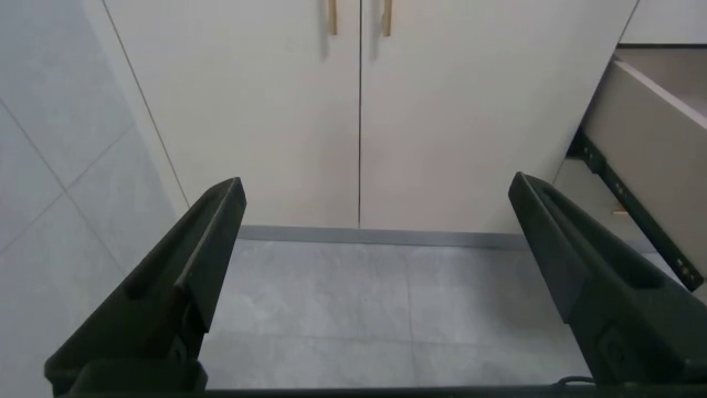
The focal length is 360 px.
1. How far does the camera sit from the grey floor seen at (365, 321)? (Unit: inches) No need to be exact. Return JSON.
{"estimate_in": 33}
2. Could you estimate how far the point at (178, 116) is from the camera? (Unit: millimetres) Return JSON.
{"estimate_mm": 685}
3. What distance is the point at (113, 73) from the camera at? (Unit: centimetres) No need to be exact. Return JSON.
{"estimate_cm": 62}
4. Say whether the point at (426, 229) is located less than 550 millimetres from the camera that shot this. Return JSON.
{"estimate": false}
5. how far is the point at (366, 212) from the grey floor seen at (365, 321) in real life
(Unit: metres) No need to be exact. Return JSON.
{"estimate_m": 0.26}
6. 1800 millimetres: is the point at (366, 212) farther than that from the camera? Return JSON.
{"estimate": false}
